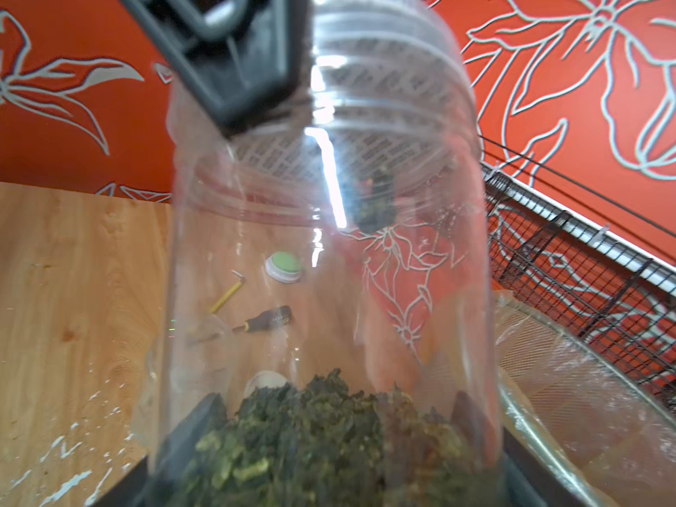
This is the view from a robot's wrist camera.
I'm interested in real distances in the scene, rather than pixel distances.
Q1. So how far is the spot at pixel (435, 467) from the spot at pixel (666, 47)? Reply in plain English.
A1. Straight line: 642 mm.

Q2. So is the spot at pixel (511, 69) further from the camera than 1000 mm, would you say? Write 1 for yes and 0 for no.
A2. 0

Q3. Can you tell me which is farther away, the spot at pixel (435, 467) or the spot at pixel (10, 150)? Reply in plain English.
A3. The farther one is the spot at pixel (10, 150).

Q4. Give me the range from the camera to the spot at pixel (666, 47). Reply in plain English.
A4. It's 398 mm away.

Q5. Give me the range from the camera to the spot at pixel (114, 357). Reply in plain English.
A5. That's 372 mm.

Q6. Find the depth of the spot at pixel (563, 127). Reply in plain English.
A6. Maybe 487 mm.

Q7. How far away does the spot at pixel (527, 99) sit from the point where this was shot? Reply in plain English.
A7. It's roughly 528 mm from the lens.

